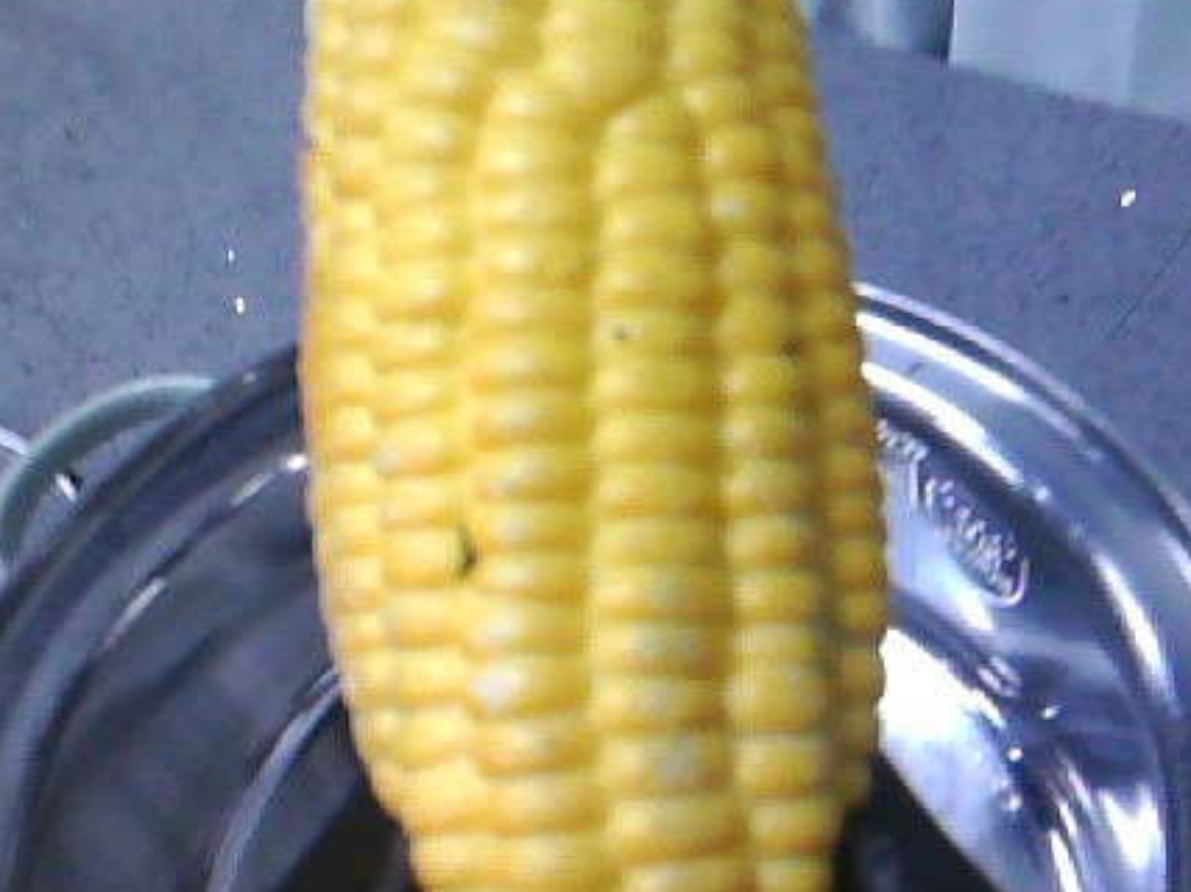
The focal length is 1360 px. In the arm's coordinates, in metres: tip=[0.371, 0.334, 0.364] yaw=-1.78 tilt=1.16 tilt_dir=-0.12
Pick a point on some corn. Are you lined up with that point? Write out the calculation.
Corn: at (598, 500)
Going straight down, the gripper lands at: (596, 816)
Gap right in the image: about 0.009 m
Gap up in the image: about -0.003 m
Image right, in the arm's axes = (cos(yaw), sin(yaw)) = (cos(-1.78), sin(-1.78)) = (-0.208, -0.978)
Image up, in the arm's axes = (-sin(yaw), cos(yaw)) = (0.978, -0.208)
Move = gap right * image right + gap up * image up = 0.009 * (-0.208, -0.978) + (-0.003) * (0.978, -0.208) = (-0.005, -0.008) m
New position = tip + move = (0.371, 0.334) + (-0.005, -0.008) = (0.366, 0.326) m
Distance to move = sqrt((-0.005)^2 + (-0.008)^2) = 0.009 m
Lined up (within 0.02 m)? 0.009 < 0.02, so yes
